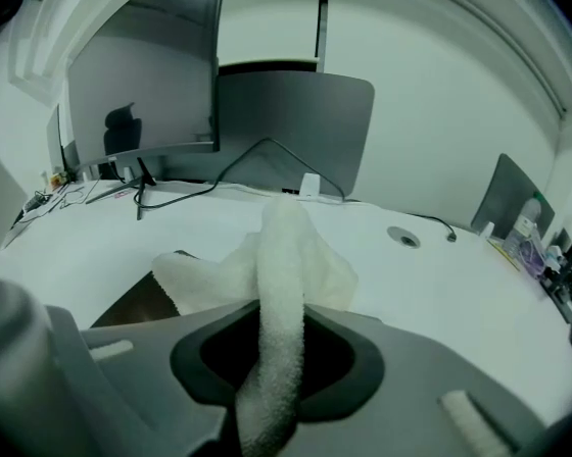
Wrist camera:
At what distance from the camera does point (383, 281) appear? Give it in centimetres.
14.7 centimetres
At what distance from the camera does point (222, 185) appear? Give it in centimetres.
33.2 centimetres
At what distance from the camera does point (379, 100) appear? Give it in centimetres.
31.8 centimetres
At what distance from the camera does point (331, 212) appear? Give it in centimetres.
27.2 centimetres
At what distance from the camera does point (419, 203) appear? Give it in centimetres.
44.2 centimetres
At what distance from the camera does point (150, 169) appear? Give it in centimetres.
34.2 centimetres
